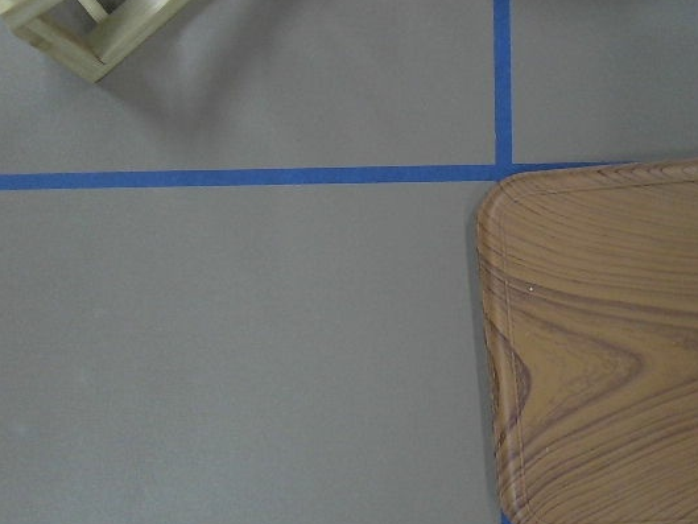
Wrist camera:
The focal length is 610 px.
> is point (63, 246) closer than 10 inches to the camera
no
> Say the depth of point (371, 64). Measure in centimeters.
36.8
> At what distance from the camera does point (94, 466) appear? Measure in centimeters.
38.5
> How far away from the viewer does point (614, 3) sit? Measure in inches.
13.9
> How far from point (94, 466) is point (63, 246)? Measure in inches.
5.4
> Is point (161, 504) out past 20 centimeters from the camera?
yes
